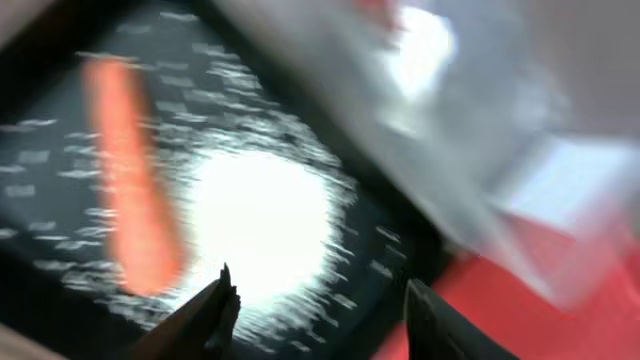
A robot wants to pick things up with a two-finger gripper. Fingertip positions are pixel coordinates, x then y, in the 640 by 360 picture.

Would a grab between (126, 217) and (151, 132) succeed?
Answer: No

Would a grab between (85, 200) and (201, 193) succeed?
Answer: Yes

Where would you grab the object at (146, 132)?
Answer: [[88, 183], [185, 167]]

